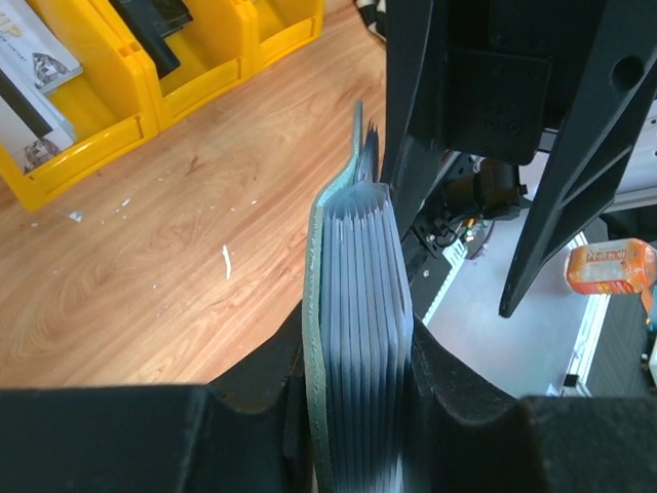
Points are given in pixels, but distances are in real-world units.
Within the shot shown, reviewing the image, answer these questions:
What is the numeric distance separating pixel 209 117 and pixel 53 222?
0.578 feet

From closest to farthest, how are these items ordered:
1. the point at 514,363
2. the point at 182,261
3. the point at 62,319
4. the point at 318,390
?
the point at 318,390 < the point at 62,319 < the point at 182,261 < the point at 514,363

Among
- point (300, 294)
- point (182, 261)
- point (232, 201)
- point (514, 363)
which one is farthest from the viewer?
point (514, 363)

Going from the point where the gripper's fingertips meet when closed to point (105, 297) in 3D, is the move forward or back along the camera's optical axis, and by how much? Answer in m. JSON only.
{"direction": "forward", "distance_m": 0.240}

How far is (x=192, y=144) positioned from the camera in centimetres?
45.1

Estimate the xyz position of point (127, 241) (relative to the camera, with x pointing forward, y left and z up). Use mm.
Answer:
(405, 176, 4)

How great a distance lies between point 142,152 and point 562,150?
0.38m

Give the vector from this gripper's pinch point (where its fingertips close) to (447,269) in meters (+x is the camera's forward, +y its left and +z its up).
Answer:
(0.513, -0.169, -0.015)

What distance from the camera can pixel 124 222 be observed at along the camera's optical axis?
40.5cm

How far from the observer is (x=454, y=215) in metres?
0.65

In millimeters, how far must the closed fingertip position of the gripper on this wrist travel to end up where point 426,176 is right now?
66

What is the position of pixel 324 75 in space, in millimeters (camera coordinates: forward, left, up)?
(565, 4, 216)

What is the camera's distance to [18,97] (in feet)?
1.14

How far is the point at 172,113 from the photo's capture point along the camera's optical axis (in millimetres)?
404

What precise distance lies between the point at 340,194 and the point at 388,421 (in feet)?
0.19

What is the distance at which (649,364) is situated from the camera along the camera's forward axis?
332.6 centimetres

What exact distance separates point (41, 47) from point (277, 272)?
0.918 ft

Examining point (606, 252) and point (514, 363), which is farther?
point (606, 252)

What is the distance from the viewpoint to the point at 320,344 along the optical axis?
83mm

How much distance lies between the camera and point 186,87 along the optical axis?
40.6 cm

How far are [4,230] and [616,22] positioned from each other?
1.333ft

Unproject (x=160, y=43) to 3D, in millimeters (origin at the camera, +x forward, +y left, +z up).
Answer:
(406, 148, 180)

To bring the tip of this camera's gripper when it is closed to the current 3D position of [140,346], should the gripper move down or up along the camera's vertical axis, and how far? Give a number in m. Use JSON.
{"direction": "down", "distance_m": 0.068}

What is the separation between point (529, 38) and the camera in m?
0.15

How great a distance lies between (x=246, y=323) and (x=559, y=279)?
2.316 ft

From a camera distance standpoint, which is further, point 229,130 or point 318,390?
point 229,130

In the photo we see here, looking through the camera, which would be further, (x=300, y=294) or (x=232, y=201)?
(x=300, y=294)
